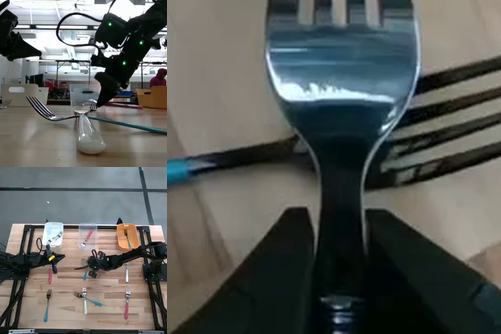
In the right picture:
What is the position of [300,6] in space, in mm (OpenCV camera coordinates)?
(-6, -31, 109)

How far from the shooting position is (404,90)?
0.104m

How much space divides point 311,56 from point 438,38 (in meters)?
0.047

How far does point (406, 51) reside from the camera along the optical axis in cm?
10.5

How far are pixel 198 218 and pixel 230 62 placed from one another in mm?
35

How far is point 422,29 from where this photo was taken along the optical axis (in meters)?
0.139

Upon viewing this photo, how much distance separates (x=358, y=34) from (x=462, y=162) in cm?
4.3

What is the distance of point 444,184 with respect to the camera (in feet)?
0.431

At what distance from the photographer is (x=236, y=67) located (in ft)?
0.416

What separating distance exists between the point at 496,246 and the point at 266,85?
6.1 centimetres

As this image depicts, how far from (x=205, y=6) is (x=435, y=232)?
0.071 metres

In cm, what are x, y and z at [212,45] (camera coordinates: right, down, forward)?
(-2.7, -2.7, 12.6)

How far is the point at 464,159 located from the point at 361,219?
0.047 m

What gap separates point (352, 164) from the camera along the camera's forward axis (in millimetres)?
99

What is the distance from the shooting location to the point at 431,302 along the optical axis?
72 mm

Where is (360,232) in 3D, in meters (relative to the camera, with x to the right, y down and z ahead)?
(0.004, 0.010, 0.094)

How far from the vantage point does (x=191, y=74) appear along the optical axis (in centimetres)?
12.4

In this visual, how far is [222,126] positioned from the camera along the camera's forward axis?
123 mm
